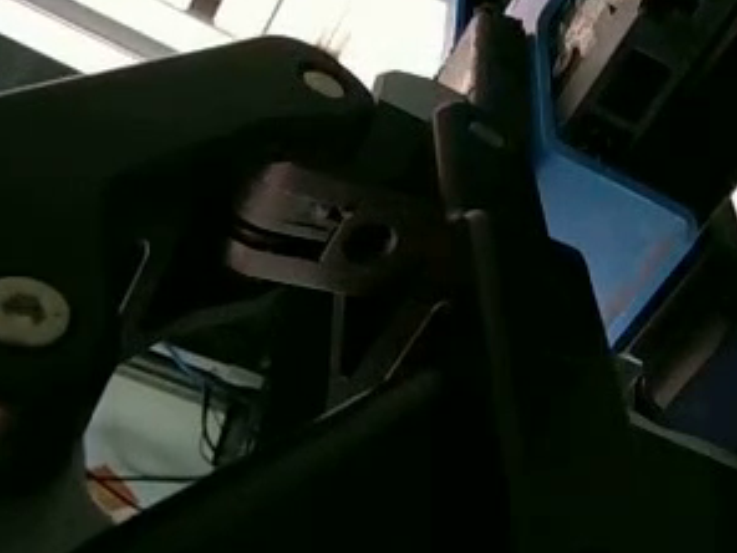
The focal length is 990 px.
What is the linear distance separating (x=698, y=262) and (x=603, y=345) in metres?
0.048

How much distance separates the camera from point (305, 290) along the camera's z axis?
0.112 metres

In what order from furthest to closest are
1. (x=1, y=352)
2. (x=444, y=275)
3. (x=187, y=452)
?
(x=187, y=452), (x=444, y=275), (x=1, y=352)

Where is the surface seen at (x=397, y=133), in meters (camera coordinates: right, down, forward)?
(0.003, -0.017, 0.113)

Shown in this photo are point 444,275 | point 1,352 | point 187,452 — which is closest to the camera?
point 1,352

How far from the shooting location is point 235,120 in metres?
0.098

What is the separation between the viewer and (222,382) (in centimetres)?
120.7

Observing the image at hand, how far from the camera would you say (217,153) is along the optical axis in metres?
0.097

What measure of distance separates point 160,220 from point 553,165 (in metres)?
0.049

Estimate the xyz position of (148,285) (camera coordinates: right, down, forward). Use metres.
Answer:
(-0.021, 0.001, 0.098)

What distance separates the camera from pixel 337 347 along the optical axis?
0.107 meters

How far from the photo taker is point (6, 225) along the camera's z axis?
0.260ft

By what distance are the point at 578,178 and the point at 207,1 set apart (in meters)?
0.221

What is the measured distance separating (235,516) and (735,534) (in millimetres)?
41

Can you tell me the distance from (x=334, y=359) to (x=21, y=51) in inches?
49.02

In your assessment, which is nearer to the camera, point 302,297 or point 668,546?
point 668,546

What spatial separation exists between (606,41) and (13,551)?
0.286ft

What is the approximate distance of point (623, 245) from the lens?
4.91 inches

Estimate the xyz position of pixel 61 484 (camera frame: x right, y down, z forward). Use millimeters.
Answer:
(-21, 15, 75)

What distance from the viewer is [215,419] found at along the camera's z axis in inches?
53.21

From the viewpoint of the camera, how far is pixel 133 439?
1.420 m

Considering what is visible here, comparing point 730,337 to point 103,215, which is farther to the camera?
point 730,337

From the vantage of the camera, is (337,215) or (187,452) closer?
(337,215)
